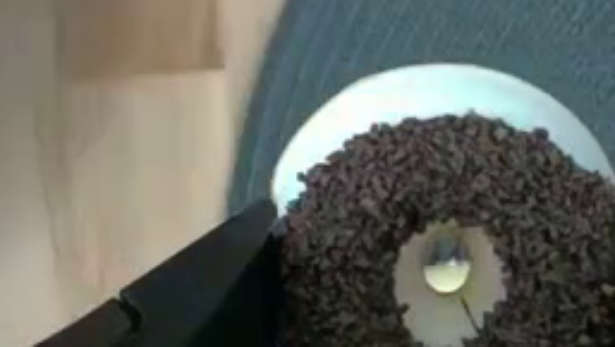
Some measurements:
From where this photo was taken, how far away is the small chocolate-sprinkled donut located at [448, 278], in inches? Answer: About 3.6in from the camera.
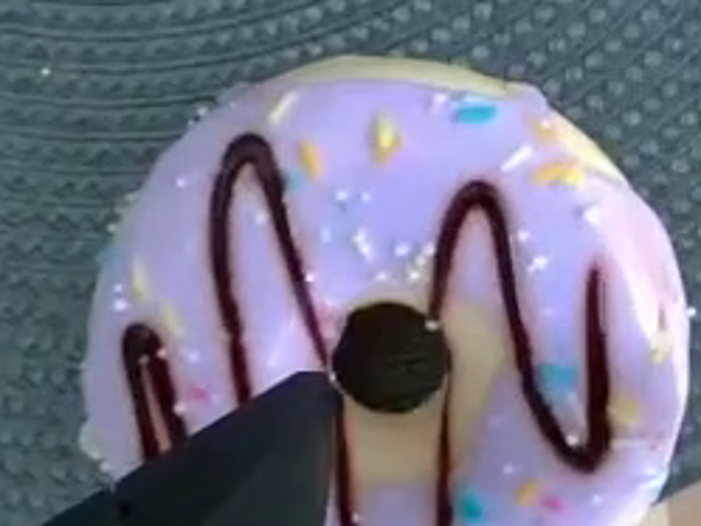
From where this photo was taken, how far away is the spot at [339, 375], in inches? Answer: About 5.0in from the camera.
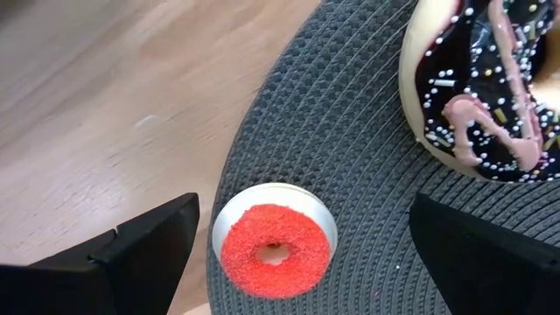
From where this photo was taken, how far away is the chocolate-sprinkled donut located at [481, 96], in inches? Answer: About 3.1in from the camera.
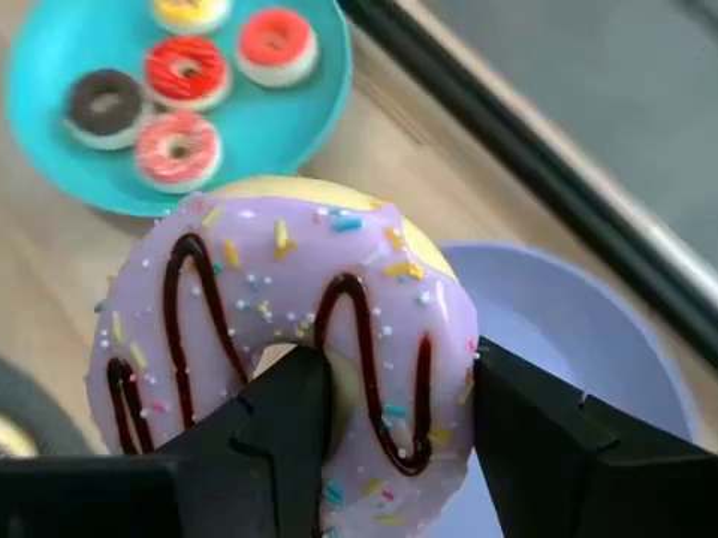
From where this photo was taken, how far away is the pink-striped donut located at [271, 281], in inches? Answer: About 3.8in from the camera.
